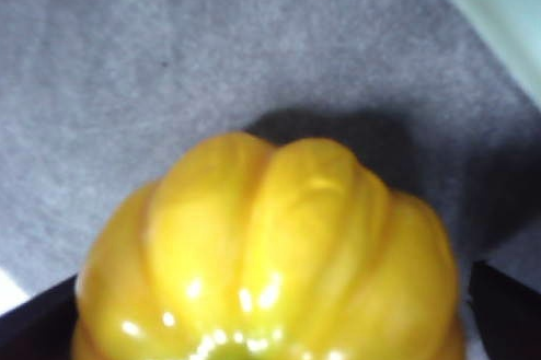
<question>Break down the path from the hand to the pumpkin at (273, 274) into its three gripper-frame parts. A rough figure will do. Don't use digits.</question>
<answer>zero centimetres to the left; three centimetres up; four centimetres back</answer>
